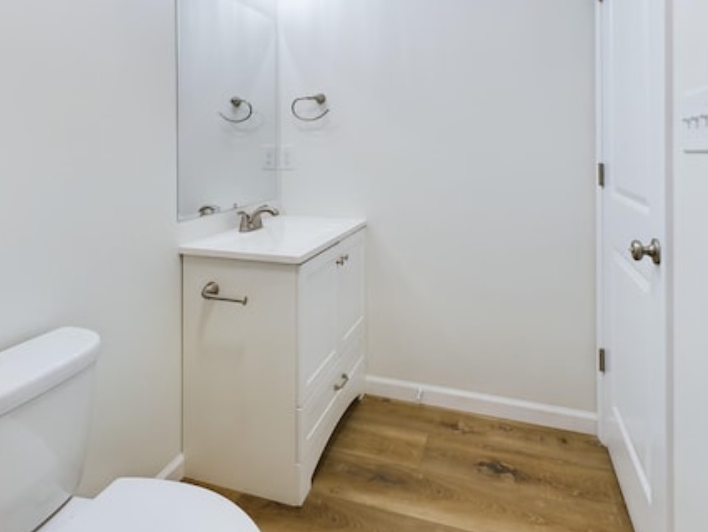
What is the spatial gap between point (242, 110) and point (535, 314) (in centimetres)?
156

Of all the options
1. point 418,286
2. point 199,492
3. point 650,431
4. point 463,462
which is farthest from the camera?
point 418,286

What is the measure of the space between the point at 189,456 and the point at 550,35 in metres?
2.18

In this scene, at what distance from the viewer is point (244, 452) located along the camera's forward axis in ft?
5.84

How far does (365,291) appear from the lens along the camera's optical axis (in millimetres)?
2446

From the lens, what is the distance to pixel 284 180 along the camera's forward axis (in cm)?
248

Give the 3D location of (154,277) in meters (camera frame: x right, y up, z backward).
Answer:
(-0.66, -0.04, -1.65)

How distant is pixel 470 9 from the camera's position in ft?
6.99

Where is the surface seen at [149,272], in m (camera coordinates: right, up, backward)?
(-0.66, -0.02, -1.62)

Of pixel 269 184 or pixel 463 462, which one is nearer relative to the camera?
pixel 463 462

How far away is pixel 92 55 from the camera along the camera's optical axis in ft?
4.42

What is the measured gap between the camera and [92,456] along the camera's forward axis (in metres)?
1.46

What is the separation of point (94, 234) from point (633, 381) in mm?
1653

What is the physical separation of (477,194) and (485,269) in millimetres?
340

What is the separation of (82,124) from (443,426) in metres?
1.83

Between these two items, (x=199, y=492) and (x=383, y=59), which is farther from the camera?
(x=383, y=59)

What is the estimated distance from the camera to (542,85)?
2.08 meters

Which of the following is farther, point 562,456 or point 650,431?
point 562,456

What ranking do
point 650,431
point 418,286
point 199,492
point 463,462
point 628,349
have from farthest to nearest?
1. point 418,286
2. point 463,462
3. point 628,349
4. point 650,431
5. point 199,492

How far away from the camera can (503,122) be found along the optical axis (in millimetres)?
2153

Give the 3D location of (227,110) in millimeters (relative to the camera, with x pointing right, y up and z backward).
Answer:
(-521, 641, -2032)

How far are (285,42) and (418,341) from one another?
159cm

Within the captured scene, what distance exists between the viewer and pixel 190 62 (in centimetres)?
178
